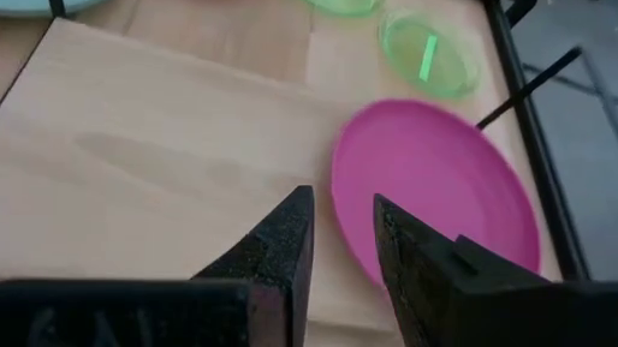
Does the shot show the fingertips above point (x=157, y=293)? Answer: yes
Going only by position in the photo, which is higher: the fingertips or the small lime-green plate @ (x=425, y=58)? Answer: the small lime-green plate @ (x=425, y=58)
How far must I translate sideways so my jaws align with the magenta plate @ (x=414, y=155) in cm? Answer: 9.0 to the right
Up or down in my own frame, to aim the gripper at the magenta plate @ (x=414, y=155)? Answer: down
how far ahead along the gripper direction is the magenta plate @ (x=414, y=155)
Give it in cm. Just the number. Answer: 22.1
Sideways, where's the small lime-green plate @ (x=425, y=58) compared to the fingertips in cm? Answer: 15.2 to the right
